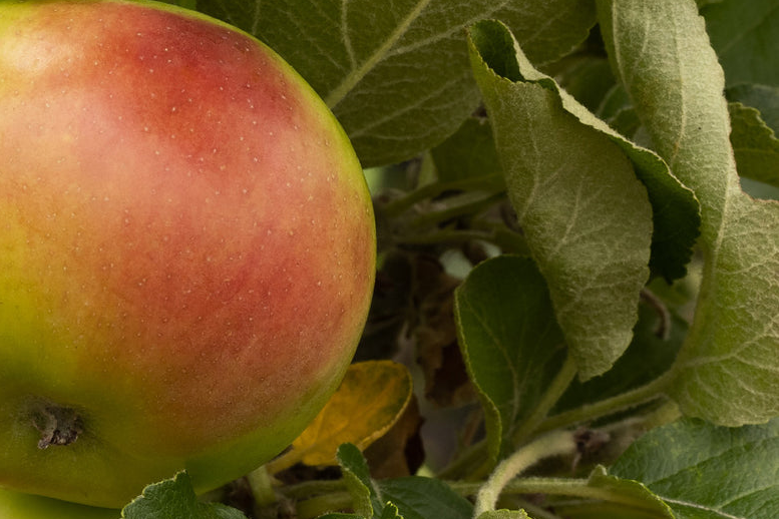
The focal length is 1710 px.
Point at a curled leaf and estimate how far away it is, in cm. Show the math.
Pixel: (353, 414)
Edges: (272, 471), (407, 370)
Apparent size = sqrt((407 - 272)^2 + (471 - 370)^2) = 169 px
Physical size: about 2.9 cm
Depth = focal length * physical size / apparent size = 1710 * 2.9 / 169 = 29.3 cm
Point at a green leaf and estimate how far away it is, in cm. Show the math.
Pixel: (568, 199)
Edges: (492, 21), (626, 346)
Apparent size = sqrt((626 - 492)^2 + (346 - 21)^2) = 352 px
Physical size: about 5.3 cm
Depth = focal length * physical size / apparent size = 1710 * 5.3 / 352 = 25.7 cm
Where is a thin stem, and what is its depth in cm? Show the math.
Pixel: (609, 404)
Edges: (535, 430), (671, 381)
Apparent size = sqrt((671 - 535)^2 + (430 - 381)^2) = 145 px
Physical size: about 2.4 cm
Depth = focal length * physical size / apparent size = 1710 * 2.4 / 145 = 28.3 cm
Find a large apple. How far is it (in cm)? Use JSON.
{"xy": [95, 246], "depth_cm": 21.6}
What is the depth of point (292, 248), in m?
0.23
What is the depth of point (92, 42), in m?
0.22
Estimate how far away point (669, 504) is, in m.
0.27
